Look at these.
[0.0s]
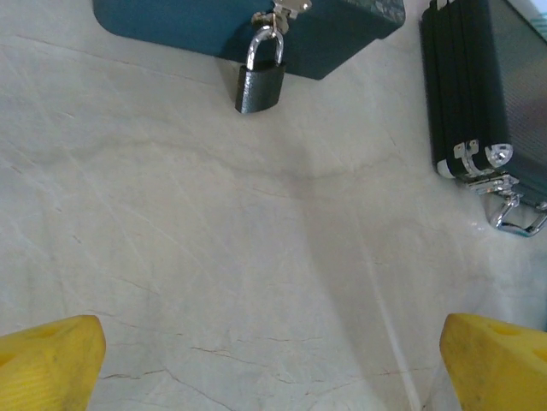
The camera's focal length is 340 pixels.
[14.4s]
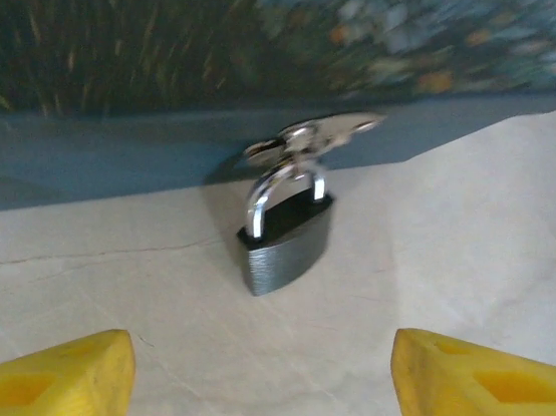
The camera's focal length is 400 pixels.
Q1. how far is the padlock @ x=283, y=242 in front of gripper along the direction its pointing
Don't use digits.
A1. three centimetres

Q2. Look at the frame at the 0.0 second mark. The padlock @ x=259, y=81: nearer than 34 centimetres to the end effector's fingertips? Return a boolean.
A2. true

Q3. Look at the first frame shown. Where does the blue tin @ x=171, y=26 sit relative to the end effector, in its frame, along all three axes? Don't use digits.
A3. left five centimetres / up eight centimetres / forward fourteen centimetres

